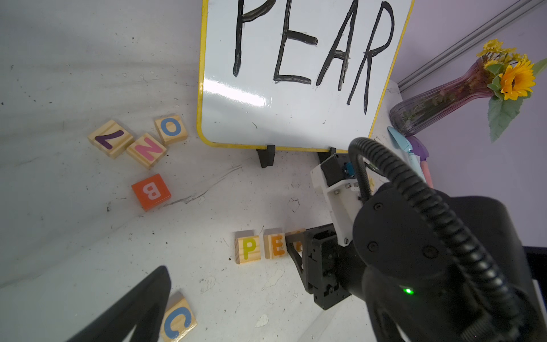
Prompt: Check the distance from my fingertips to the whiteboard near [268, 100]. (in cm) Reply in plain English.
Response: Straight-line range from the fingertips to the whiteboard near [268, 100]: 23.1 cm.

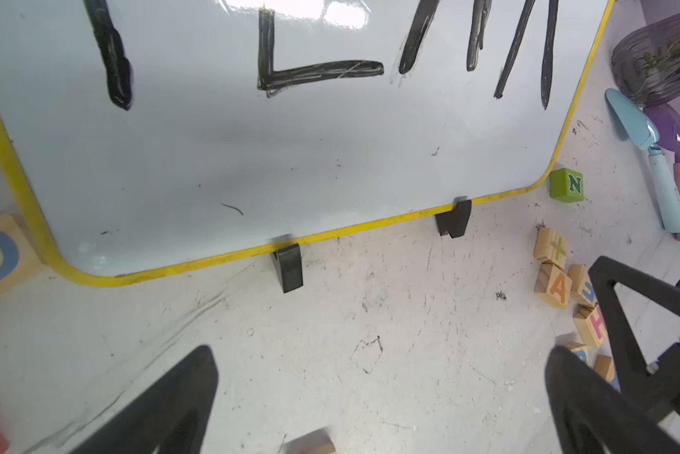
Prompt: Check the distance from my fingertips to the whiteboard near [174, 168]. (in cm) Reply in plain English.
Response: Straight-line range from the fingertips to the whiteboard near [174, 168]: 13.2 cm.

